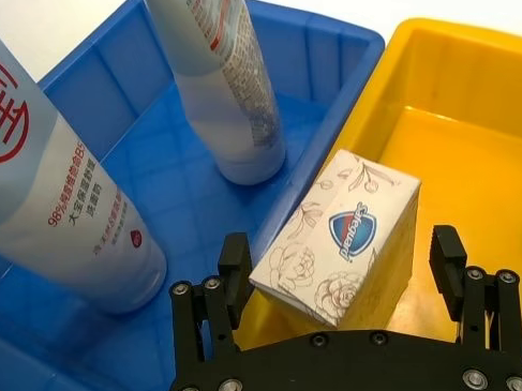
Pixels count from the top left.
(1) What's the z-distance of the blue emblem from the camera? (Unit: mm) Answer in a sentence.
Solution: It's about 129 mm away.
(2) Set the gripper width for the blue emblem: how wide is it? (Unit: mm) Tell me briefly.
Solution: About 14 mm.
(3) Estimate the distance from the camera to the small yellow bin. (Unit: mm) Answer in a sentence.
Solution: Its depth is about 264 mm.
